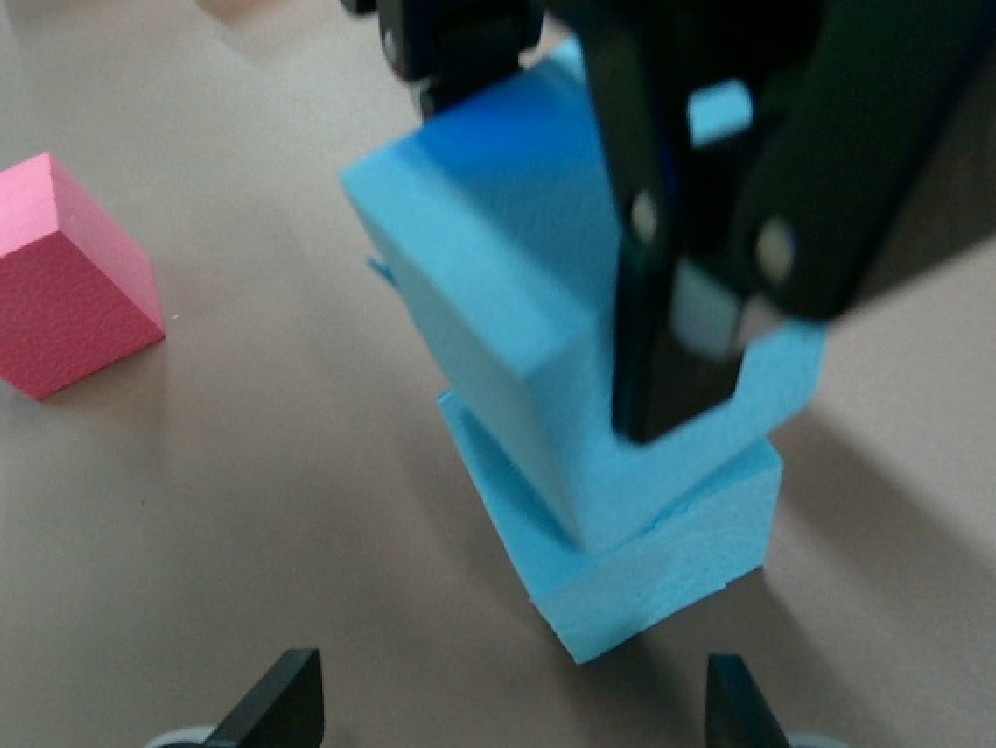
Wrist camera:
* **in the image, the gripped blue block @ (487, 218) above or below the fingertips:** above
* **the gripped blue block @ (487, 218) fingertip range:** 4.3 inches
